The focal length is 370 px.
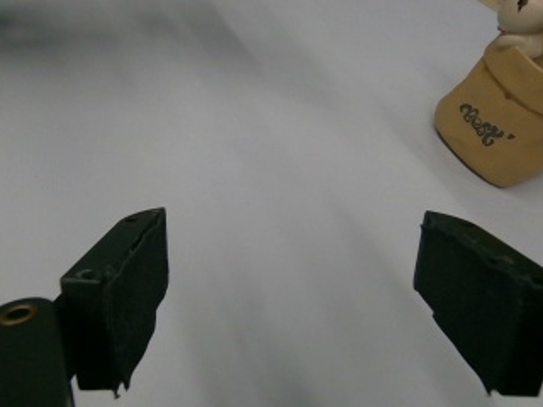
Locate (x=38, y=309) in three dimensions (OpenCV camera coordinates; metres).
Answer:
(-0.041, 0.019, 0.062)

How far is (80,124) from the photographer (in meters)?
0.252

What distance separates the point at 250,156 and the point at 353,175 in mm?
69

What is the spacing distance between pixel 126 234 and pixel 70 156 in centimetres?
18.6

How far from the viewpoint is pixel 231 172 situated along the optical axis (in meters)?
0.238

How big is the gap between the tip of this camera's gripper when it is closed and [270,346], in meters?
0.090

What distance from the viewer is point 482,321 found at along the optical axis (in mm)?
78

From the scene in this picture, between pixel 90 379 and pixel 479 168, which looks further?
pixel 479 168

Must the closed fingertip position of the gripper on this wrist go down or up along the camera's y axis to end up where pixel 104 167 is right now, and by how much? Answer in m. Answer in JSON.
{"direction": "up", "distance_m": 0.030}

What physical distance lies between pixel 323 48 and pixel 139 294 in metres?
0.303

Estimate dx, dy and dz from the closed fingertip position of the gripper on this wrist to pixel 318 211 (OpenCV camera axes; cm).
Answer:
(2.4, -0.2, 11.3)

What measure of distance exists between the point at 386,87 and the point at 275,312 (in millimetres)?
209

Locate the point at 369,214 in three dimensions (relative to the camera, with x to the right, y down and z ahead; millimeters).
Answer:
(59, 7, 228)

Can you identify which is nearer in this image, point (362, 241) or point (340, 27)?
point (362, 241)

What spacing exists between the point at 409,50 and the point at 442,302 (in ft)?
1.002

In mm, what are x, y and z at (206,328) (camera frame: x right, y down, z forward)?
(-32, 61, 180)

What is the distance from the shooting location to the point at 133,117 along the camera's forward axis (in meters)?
0.259

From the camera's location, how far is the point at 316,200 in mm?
230

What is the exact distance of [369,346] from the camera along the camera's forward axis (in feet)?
0.597

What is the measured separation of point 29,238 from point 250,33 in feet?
0.814

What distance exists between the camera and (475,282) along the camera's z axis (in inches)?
3.16

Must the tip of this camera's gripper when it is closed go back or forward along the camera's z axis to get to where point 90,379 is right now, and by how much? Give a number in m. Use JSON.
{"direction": "back", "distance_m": 0.044}

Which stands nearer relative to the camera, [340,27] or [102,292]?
[102,292]

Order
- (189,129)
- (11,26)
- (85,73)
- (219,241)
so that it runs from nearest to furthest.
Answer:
1. (219,241)
2. (189,129)
3. (85,73)
4. (11,26)

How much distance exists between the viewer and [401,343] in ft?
0.605

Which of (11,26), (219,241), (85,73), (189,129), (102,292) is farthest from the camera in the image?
(11,26)

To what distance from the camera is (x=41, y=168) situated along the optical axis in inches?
8.92
